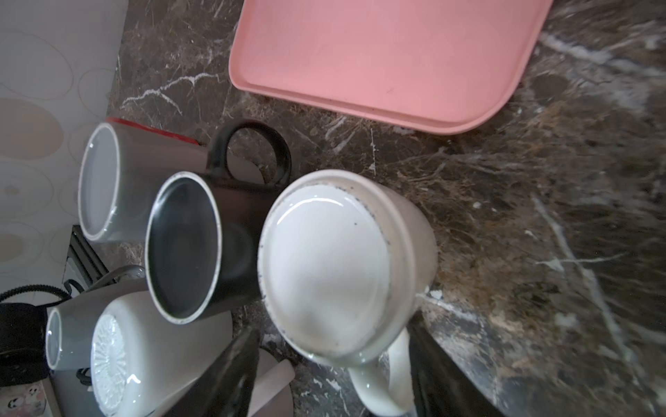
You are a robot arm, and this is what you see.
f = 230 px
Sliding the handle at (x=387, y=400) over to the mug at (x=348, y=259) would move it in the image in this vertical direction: up.
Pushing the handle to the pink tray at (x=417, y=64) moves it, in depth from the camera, farther
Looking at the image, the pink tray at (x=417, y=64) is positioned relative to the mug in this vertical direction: up.
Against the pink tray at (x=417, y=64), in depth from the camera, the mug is closer.
